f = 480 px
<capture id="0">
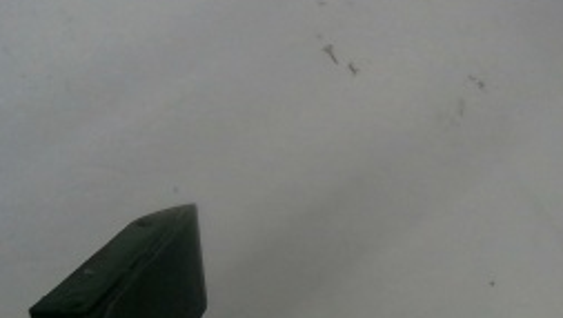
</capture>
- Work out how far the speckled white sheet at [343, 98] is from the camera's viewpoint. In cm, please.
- about 18.1 centimetres
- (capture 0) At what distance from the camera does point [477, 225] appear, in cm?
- about 17.9 centimetres
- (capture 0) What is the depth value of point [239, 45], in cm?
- about 18.0 centimetres
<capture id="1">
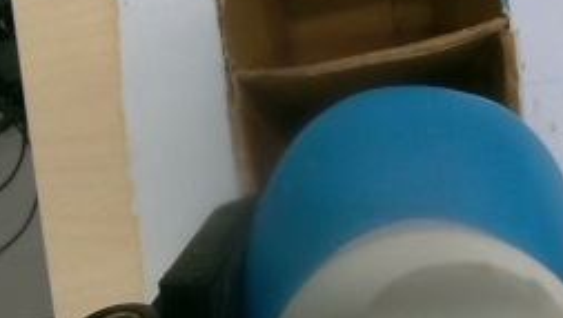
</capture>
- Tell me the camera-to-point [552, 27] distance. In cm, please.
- about 30.5 centimetres
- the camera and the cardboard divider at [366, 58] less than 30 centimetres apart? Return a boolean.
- true
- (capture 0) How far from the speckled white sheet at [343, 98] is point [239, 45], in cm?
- about 4.2 centimetres
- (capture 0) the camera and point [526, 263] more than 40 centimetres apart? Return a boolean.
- false
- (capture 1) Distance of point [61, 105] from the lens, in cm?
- about 37.3 centimetres
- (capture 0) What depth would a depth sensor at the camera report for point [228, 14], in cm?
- about 18.1 centimetres
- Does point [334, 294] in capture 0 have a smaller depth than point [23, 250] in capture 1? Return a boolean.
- true
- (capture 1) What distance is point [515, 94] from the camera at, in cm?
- about 15.3 centimetres
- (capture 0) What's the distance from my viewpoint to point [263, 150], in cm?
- about 17.5 centimetres
